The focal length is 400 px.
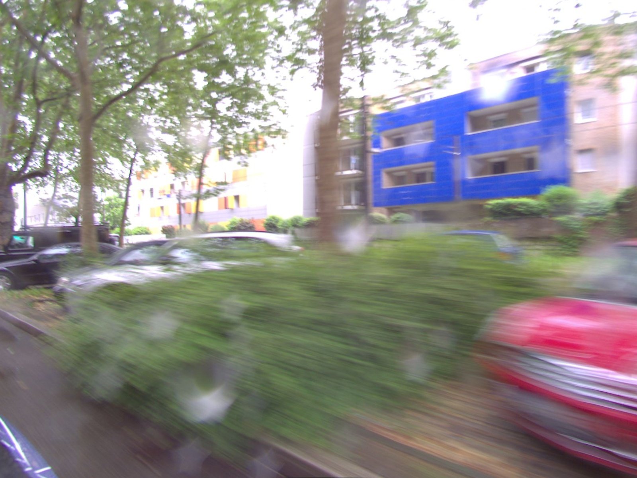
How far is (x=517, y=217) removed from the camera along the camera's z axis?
20511 millimetres

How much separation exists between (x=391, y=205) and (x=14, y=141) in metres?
21.9

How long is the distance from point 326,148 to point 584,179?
23.0 meters

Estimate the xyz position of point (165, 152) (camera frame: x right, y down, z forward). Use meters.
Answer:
(-11.52, -6.32, 30.13)

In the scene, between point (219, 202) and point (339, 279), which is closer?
point (339, 279)

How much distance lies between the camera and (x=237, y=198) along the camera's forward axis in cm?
4509

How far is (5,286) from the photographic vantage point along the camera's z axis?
39.1 feet

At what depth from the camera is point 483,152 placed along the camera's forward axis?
2457 centimetres

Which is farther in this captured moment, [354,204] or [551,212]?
[354,204]

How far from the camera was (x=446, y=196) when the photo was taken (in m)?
26.3

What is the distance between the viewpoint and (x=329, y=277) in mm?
4067

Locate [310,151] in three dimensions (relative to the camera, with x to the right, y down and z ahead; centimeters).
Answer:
(-11, -112, 525)

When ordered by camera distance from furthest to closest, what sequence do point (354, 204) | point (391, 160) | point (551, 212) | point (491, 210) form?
point (354, 204) → point (391, 160) → point (491, 210) → point (551, 212)

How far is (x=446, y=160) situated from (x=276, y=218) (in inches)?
601

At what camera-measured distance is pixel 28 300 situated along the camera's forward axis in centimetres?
968

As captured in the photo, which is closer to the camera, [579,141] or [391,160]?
[579,141]

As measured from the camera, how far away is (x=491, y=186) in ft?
79.7

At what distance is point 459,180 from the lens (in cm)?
2563

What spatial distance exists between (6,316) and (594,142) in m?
26.7

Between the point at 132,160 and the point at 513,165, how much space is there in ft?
93.3

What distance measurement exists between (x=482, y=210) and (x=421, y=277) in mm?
24123

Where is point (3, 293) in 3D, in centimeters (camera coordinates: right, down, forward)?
(-896, 151, 1148)

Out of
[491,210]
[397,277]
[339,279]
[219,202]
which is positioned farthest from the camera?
[219,202]
